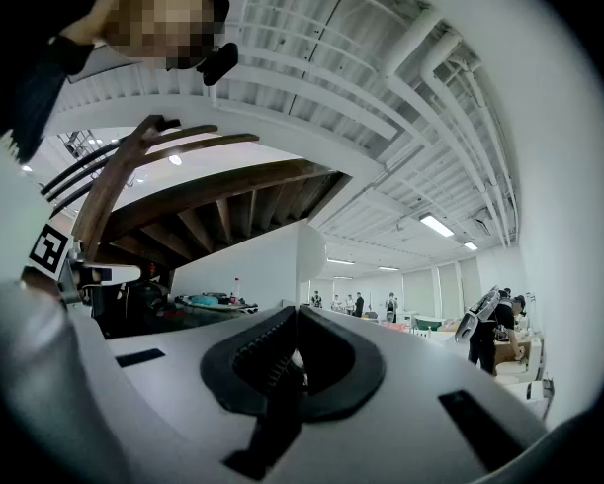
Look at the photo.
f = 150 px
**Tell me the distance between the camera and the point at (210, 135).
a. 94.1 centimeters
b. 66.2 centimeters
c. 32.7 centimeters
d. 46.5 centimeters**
a.

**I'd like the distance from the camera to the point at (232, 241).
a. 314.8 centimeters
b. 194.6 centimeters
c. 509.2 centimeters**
b.

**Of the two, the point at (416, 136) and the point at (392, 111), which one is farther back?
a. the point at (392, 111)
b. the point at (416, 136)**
b.

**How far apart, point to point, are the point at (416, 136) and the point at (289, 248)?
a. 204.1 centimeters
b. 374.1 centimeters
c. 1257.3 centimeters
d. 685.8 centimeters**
a.

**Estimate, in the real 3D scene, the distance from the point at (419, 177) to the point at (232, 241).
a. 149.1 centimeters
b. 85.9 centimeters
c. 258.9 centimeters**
c.

